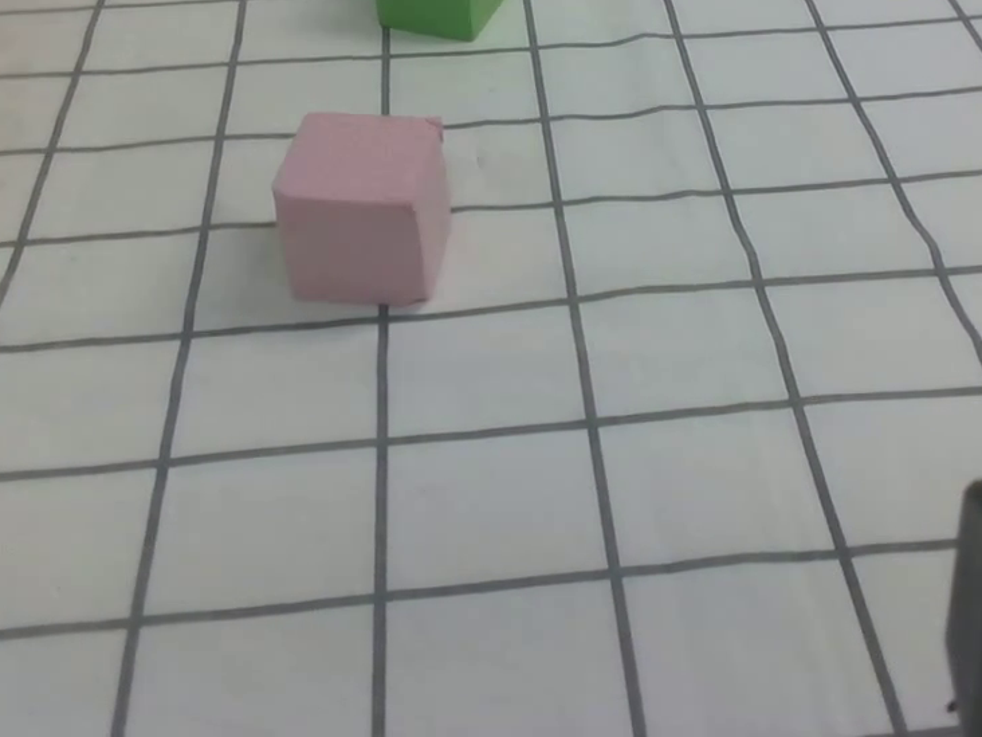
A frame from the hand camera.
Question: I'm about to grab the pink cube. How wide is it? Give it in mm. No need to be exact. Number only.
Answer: 44

